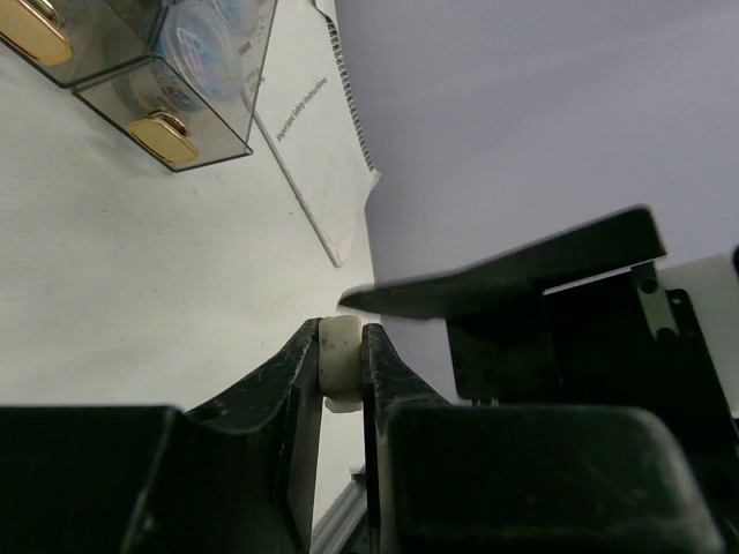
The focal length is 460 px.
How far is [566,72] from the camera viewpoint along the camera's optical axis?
571 mm

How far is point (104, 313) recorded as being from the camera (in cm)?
25.3

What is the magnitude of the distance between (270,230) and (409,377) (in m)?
0.337

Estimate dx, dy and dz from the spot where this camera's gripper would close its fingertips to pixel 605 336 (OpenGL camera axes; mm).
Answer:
(98, -4, -22)

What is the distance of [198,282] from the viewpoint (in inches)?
12.70

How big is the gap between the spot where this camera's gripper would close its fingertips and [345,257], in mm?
397

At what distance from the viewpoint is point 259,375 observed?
96 millimetres

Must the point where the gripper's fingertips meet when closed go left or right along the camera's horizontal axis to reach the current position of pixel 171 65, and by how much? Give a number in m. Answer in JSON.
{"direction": "left", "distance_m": 0.092}

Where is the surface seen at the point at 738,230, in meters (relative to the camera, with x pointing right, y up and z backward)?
(0.442, 0.060, -0.525)

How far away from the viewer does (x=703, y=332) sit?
0.158 m

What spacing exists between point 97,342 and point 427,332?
49.6 cm

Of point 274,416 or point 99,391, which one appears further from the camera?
point 99,391

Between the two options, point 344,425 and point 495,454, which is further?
point 344,425

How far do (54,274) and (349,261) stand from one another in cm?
36.0

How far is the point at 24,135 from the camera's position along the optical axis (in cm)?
22.3

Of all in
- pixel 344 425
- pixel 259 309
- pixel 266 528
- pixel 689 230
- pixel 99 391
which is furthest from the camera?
pixel 689 230

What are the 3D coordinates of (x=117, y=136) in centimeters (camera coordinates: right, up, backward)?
(-14.7, 8.7, -27.2)

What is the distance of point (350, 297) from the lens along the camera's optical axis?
16.6 centimetres

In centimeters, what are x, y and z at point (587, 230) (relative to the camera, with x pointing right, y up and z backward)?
(8.7, 2.0, -17.2)

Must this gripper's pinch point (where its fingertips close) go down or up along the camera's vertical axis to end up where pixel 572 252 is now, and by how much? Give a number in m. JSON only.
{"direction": "up", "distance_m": 0.028}

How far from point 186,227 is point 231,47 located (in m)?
0.124

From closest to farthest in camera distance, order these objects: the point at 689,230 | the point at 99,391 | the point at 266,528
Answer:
the point at 266,528 < the point at 99,391 < the point at 689,230

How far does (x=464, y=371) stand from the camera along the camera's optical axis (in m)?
0.203

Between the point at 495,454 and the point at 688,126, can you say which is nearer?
the point at 495,454

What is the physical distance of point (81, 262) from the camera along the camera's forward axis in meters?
0.244

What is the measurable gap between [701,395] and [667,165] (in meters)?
0.503

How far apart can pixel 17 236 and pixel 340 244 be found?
348 millimetres
